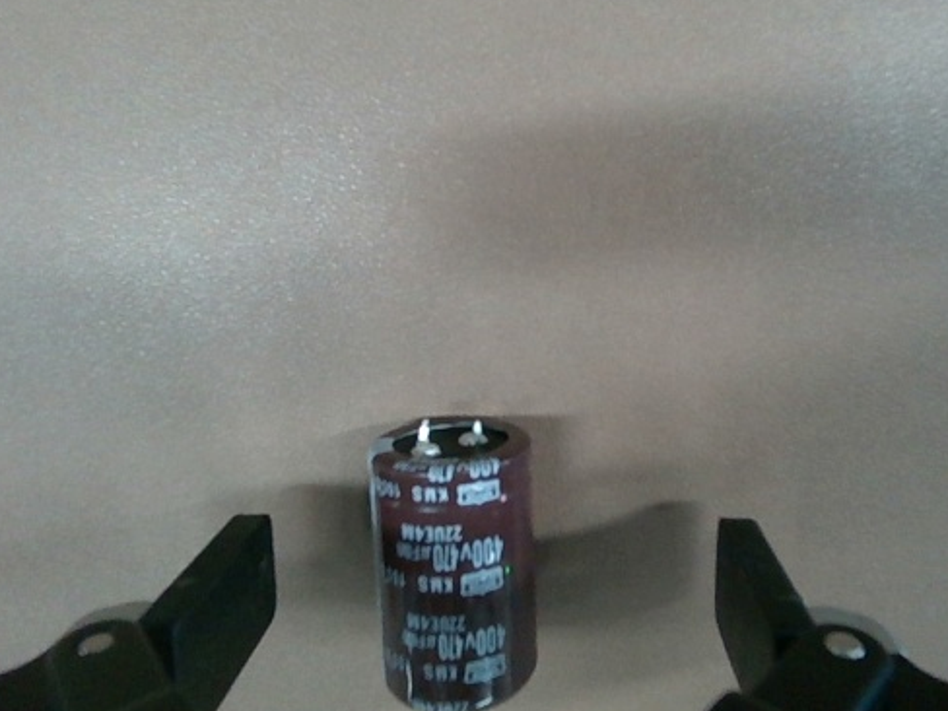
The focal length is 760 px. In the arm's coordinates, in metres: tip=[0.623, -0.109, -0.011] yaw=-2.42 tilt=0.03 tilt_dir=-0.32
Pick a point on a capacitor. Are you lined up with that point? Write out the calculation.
Capacitor: pixel (451, 478)
Where the gripper would land: (495, 559)
Offset right in the picture ≈ -0.004 m
Offset up in the picture ≈ 0.030 m
Picture right, in the arm's axes = (cos(yaw), sin(yaw)) = (cos(-2.42), sin(-2.42)) = (-0.751, -0.661)
Picture up, in the arm's axes = (-sin(yaw), cos(yaw)) = (0.661, -0.751)
Move = offset right · picture right + offset up · picture up = -0.004 · (-0.751, -0.661) + 0.030 · (0.661, -0.751) = (0.023, -0.020) m
Target = tip + move = (0.623, -0.109) + (0.023, -0.020) = (0.646, -0.129) m
Distance to move = √(0.023² + (-0.020)²) = 0.030 m
Lined up (within 0.02 m)? 0.030 ≥ 0.02, so no
